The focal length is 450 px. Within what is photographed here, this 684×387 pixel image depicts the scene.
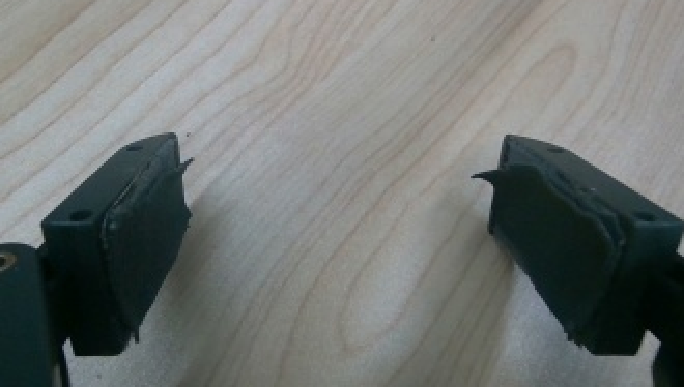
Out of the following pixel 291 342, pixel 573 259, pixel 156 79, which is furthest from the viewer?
pixel 156 79

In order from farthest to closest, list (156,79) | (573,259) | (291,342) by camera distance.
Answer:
1. (156,79)
2. (291,342)
3. (573,259)

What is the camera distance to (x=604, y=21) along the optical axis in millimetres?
136

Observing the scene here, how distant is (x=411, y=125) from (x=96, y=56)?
88mm

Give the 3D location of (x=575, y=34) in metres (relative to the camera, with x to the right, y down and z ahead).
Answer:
(0.068, -0.047, 0.134)

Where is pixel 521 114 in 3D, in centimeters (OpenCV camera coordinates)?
(4.7, -2.1, 12.1)

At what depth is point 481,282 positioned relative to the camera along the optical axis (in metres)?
0.10

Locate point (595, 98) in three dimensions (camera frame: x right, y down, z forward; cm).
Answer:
(6.8, -2.6, 12.5)

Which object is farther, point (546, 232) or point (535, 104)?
point (535, 104)

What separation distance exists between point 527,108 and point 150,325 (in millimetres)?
107

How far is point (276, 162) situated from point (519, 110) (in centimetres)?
6.5

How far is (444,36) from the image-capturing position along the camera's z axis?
129 millimetres

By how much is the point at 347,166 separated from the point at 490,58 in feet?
0.18

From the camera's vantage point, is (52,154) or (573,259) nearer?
(573,259)

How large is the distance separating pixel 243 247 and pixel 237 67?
5.1 centimetres

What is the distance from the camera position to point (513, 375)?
9.6 cm

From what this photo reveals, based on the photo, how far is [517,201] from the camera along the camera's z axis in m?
0.09

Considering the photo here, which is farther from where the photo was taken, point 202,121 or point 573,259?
point 202,121

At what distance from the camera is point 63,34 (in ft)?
0.39

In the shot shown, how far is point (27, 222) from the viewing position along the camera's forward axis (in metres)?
0.10

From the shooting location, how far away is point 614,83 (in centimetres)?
12.8

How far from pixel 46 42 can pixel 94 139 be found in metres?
0.04

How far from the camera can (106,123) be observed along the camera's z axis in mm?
110
